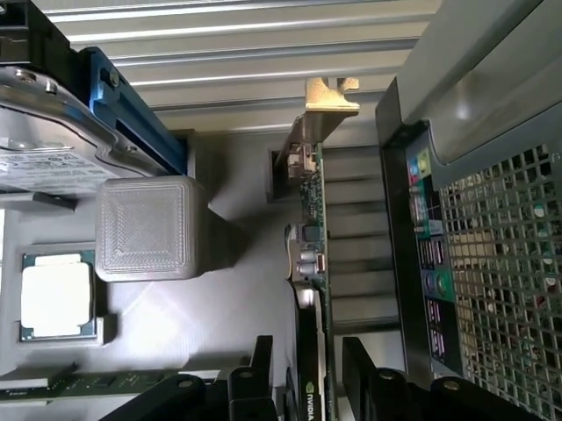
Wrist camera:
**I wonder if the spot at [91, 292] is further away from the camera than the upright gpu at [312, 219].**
Yes

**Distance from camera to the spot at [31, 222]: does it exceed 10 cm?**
Yes

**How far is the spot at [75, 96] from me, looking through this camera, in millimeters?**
The spot at [75, 96] sits about 103 mm away.

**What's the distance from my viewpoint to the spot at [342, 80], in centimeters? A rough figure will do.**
Approximately 12 cm.

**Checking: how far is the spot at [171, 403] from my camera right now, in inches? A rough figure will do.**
Roughly 3 in.

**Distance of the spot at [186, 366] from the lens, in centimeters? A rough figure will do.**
I'd estimate 22 cm.

